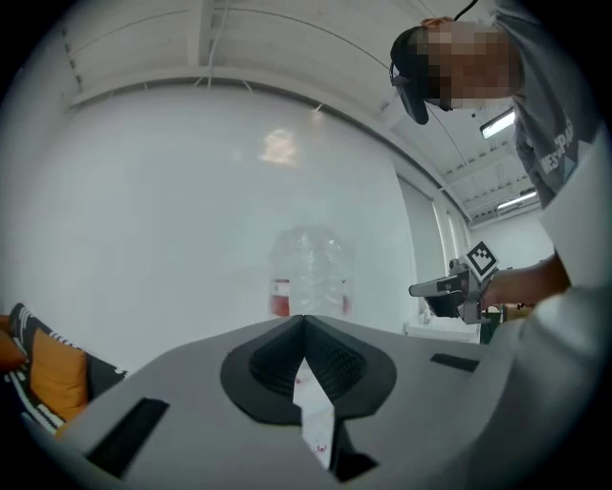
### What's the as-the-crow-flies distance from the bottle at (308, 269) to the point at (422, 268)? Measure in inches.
63.1 in

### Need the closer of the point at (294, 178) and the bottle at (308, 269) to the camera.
The bottle at (308, 269)

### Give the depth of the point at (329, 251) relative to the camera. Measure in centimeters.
38.8 cm

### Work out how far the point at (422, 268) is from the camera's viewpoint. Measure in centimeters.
131.1 cm

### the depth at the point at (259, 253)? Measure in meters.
0.600 m

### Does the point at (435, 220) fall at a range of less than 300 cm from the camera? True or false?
True

